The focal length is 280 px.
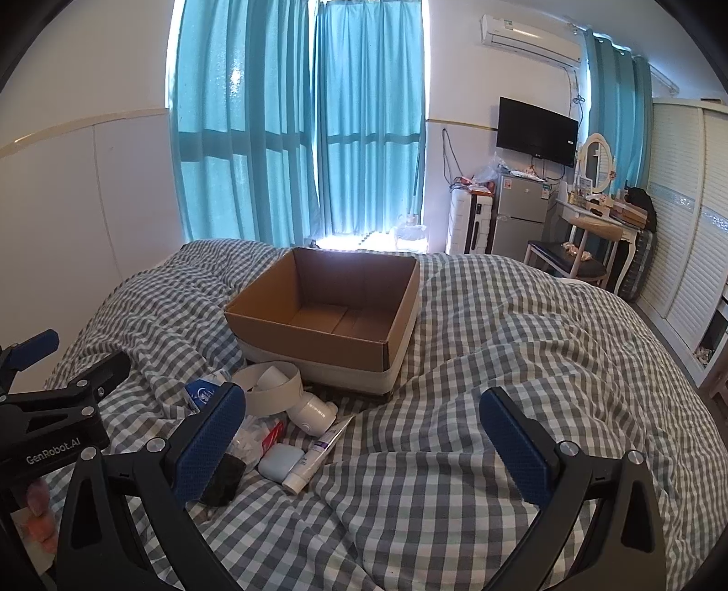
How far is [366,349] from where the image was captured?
0.28m

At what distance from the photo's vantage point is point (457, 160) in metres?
2.02

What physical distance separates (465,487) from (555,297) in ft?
1.40

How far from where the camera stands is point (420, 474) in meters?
0.19

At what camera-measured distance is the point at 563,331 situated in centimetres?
31.1

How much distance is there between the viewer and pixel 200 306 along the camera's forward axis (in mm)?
453

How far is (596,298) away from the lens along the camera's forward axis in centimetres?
49.8

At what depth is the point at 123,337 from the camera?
33.5 centimetres

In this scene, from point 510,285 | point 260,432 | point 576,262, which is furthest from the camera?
point 576,262

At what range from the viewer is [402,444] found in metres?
0.23

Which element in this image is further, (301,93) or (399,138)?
(399,138)

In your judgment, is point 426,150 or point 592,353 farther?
point 426,150

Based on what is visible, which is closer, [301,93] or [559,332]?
[559,332]

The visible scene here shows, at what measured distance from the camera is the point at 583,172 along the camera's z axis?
5.434ft

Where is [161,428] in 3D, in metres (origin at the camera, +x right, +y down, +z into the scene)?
(-0.218, 0.140, 0.219)

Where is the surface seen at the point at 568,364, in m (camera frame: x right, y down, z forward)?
(0.237, 0.078, 0.255)

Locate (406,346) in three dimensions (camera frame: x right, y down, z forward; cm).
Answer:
(5.7, 6.8, 37.0)

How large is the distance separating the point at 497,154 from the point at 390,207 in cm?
106.2

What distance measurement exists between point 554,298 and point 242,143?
1.49m

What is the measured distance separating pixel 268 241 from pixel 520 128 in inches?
81.84

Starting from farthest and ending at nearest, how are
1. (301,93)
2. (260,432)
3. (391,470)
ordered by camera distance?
1. (301,93)
2. (260,432)
3. (391,470)

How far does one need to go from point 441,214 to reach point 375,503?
2.37 m

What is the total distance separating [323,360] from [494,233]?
191.3 centimetres
